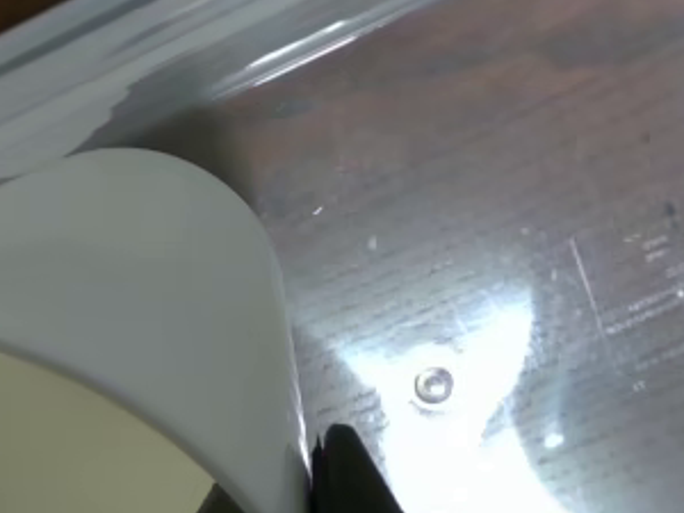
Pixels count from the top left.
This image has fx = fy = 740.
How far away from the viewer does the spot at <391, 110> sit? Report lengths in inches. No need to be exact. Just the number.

6

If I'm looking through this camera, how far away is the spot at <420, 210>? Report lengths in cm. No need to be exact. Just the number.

17

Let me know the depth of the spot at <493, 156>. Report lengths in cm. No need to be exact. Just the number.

16

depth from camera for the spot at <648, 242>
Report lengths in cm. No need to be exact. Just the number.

17

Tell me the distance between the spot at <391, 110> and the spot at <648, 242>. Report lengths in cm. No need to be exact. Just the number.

7

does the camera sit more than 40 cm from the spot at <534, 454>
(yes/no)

No

